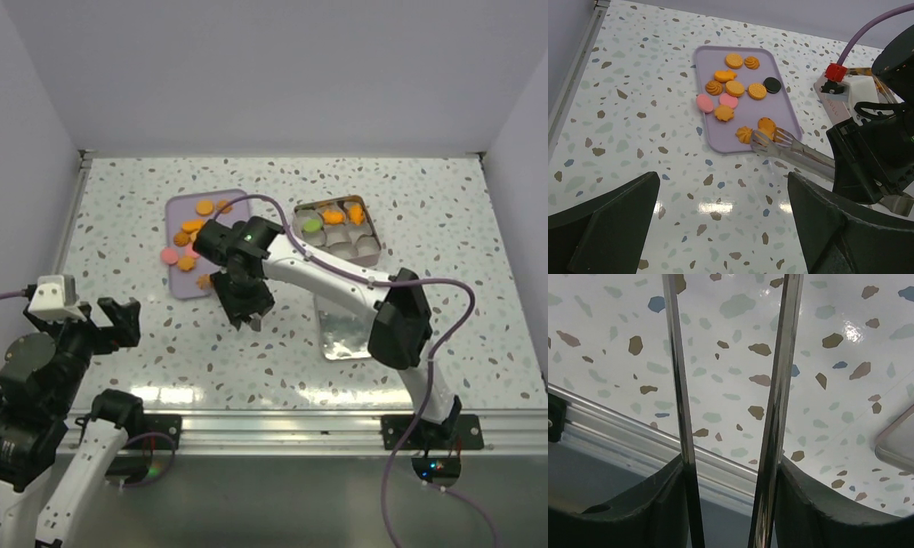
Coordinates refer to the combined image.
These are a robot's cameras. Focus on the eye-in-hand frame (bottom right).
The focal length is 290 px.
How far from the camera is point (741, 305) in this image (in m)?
0.219

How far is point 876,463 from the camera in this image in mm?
310

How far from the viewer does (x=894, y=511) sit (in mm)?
365

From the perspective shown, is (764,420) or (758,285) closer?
(758,285)

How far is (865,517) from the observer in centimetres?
6.2

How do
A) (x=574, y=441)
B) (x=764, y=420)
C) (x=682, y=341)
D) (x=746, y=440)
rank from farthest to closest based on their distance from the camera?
(x=574, y=441), (x=746, y=440), (x=764, y=420), (x=682, y=341)

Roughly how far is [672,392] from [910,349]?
20.9cm

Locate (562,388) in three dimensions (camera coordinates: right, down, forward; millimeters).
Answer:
(-176, -23, 299)

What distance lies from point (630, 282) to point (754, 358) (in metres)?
0.112

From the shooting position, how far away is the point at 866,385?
0.250 meters

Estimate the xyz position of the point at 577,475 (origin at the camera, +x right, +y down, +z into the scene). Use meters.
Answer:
(-0.215, 0.091, 0.396)

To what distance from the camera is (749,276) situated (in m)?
0.205

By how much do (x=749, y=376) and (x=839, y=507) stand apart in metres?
0.193

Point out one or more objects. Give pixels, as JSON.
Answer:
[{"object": "tong blades", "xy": [680, 389]}]

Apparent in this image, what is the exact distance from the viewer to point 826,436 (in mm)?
294

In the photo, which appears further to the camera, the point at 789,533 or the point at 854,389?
the point at 854,389

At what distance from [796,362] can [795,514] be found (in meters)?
0.177

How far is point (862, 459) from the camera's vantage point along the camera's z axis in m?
0.309
